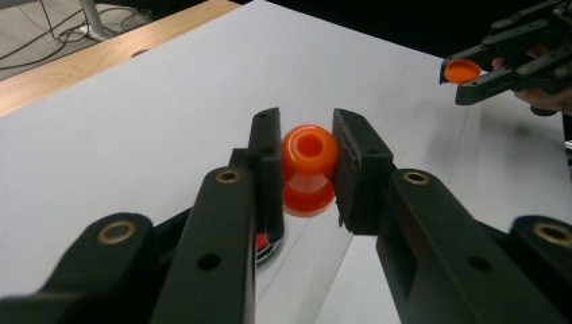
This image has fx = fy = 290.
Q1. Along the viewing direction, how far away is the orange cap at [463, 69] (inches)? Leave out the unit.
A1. 9.9

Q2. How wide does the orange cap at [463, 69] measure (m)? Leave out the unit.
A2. 0.029

